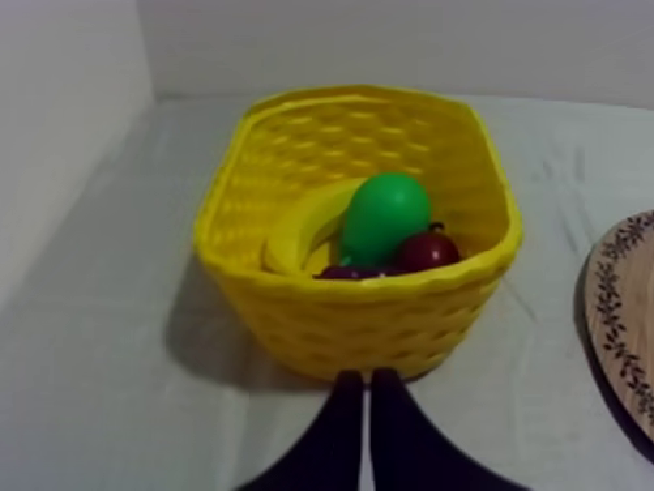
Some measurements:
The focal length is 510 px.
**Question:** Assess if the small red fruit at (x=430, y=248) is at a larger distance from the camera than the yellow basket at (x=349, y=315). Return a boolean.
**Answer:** true

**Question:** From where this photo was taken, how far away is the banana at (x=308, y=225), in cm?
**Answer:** about 39.9 cm

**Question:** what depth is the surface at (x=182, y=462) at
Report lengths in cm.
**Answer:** about 27.7 cm

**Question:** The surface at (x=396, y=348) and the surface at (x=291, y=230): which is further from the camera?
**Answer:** the surface at (x=291, y=230)

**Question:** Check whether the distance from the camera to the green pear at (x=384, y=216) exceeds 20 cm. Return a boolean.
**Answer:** true

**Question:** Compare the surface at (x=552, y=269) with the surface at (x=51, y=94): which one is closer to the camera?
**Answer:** the surface at (x=552, y=269)

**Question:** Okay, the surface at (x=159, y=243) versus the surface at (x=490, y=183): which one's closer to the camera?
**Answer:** the surface at (x=490, y=183)

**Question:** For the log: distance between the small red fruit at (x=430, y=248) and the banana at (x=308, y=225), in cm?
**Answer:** about 10.5 cm

